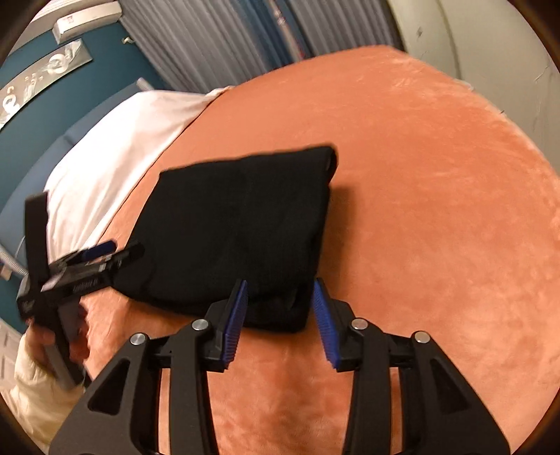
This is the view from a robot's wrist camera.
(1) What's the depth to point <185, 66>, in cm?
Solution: Approximately 165 centimetres.
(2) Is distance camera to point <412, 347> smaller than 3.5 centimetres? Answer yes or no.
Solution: No.
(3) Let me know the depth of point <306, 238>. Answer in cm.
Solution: Approximately 15 centimetres.
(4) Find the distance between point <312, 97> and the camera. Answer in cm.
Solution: Approximately 47 centimetres.
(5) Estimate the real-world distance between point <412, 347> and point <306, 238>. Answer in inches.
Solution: Approximately 4 inches.
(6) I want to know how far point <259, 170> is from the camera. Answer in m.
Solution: Approximately 0.21 metres.
